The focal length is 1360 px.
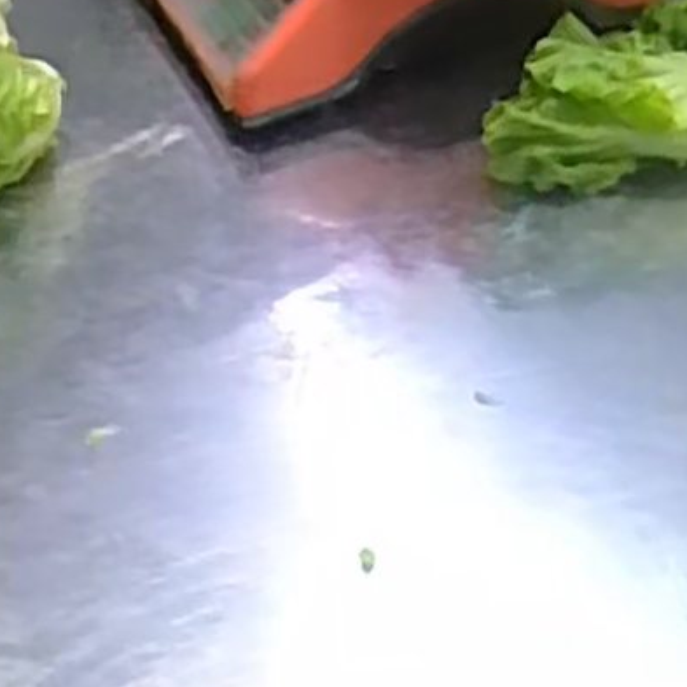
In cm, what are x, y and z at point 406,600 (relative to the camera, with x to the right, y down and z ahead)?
(2.6, 10.4, 56.0)

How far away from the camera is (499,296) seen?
0.703 m

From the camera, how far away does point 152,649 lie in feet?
1.802

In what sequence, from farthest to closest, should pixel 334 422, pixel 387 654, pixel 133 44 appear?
pixel 133 44 > pixel 334 422 > pixel 387 654

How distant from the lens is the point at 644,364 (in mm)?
643

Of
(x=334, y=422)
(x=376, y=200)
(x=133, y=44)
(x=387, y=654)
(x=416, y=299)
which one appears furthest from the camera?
(x=133, y=44)

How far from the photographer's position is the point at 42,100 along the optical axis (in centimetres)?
78.5

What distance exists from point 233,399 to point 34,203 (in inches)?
8.75

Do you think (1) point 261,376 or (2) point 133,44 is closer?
(1) point 261,376

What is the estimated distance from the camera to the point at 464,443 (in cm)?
62.0

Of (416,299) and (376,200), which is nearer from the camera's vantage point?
(416,299)

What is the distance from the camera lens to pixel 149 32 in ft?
3.061

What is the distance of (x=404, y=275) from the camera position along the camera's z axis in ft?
2.371

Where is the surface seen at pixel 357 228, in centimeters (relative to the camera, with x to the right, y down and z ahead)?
(0.8, -6.5, 75.8)

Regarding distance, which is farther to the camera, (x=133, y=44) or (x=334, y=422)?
(x=133, y=44)

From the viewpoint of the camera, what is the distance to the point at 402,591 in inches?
22.17

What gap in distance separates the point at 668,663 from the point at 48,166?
18.93 inches

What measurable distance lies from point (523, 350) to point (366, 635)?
180mm

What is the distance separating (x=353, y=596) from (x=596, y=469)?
0.123 m

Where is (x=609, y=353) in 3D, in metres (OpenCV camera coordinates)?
(0.128, 0.005, 0.654)

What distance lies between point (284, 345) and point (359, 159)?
179 mm

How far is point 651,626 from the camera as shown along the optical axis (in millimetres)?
540

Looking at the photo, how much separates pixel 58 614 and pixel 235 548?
7.7 cm
